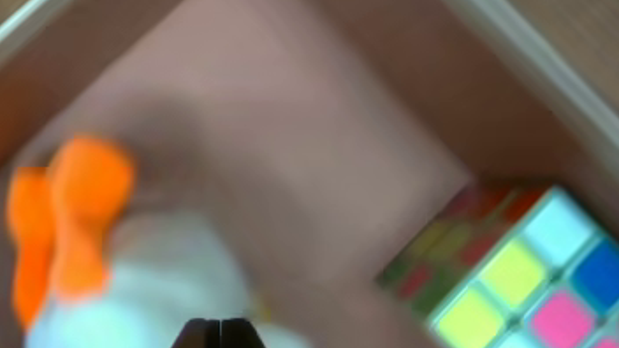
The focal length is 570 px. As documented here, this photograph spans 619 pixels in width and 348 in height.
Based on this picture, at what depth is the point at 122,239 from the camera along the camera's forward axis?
16.4 cm

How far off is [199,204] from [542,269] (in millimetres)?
116

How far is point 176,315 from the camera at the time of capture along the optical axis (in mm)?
155

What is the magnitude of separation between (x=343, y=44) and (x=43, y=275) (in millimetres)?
139

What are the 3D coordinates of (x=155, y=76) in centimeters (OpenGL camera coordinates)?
(-6.0, 3.8, -21.5)

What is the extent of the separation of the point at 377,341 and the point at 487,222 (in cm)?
6.7

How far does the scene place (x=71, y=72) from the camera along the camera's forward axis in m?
0.180

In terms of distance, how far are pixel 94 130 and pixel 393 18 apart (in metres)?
0.116

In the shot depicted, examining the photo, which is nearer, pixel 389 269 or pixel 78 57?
pixel 78 57

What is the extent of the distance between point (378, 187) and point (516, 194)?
5.0 cm

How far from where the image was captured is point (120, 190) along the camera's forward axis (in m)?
0.173

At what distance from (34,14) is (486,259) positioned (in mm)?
144

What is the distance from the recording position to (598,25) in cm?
25.1

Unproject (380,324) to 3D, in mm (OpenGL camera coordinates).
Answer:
(26, -58, -231)

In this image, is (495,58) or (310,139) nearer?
(495,58)

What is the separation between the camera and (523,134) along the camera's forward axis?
184 millimetres

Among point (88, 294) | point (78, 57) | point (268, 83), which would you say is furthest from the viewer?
point (268, 83)

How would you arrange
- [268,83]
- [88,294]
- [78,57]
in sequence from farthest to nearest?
[268,83] > [78,57] > [88,294]

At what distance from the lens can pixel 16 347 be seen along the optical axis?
203 mm

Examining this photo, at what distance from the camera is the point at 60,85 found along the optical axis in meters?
0.181

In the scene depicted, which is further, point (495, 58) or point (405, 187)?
point (405, 187)

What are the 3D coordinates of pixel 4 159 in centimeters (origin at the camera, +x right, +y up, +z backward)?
(-11.3, 0.5, -19.7)

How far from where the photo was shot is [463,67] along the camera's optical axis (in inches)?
7.04
